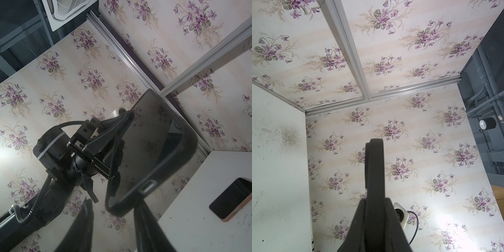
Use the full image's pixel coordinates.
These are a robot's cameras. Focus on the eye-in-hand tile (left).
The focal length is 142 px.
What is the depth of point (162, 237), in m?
0.060
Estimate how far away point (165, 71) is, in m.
0.710
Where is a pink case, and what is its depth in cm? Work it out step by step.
Position in the image: (234, 198)
Endpoints: (216, 215), (251, 181)
Apparent span = sqrt((251 - 216)^2 + (215 - 181)^2) = 49 px
Physical span ≈ 15.1 cm
Depth = focal length * physical span / apparent span = 142 * 15.1 / 49 = 43.8 cm
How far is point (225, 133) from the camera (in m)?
0.628
